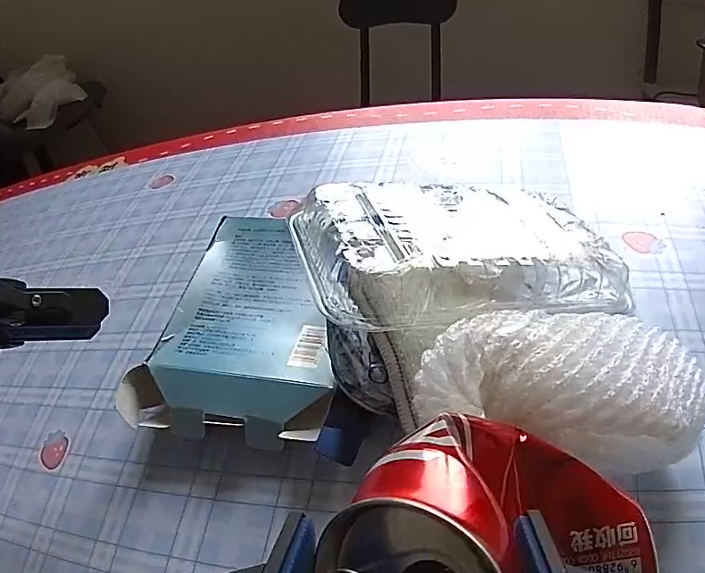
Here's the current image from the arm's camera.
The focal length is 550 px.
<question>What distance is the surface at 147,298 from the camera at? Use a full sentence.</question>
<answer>From the viewpoint of this photo, the surface at 147,298 is 0.397 meters away.</answer>
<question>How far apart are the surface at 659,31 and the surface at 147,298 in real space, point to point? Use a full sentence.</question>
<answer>Between the surface at 659,31 and the surface at 147,298, the distance is 1.331 meters.</answer>
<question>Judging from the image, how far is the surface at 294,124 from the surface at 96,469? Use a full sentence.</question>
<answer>The surface at 96,469 lies at a distance from the surface at 294,124 of about 0.401 meters.</answer>
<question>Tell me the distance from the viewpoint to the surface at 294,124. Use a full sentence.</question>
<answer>The distance between the lens and the surface at 294,124 is 0.566 meters.</answer>
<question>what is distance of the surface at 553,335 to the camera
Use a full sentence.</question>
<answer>Looking through the camera, the surface at 553,335 is about 0.197 meters away.</answer>
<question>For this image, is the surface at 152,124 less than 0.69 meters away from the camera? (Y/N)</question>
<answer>N.</answer>
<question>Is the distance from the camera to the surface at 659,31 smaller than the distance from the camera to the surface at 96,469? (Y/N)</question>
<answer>N.</answer>
